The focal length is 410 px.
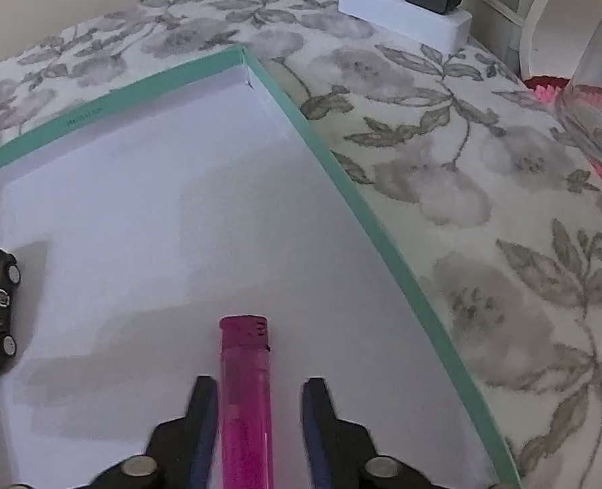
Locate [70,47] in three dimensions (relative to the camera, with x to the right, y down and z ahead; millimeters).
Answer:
(-231, -212, 345)

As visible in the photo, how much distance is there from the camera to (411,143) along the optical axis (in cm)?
24.3

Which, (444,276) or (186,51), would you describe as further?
(186,51)

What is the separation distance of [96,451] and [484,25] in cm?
51.3

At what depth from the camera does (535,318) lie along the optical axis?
180mm

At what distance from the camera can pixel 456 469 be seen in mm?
142

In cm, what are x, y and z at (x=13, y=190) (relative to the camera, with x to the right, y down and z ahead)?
(-19.6, -4.2, 23.3)

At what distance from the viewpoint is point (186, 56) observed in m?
0.309

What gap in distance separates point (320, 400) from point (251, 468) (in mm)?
59

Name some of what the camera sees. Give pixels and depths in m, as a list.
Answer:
- pink lighter [245,414]: 0.148 m
- teal-rimmed box [381,239]: 0.175 m

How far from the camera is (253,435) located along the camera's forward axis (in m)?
0.144

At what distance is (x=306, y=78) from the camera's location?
0.924 feet

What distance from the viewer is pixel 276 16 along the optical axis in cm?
34.0

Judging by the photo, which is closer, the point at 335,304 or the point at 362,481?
the point at 362,481

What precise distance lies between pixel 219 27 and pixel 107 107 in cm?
15.1

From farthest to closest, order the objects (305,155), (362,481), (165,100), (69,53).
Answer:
(69,53) > (165,100) > (305,155) > (362,481)

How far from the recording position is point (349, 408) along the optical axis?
0.158 metres

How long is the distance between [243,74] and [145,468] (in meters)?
0.258
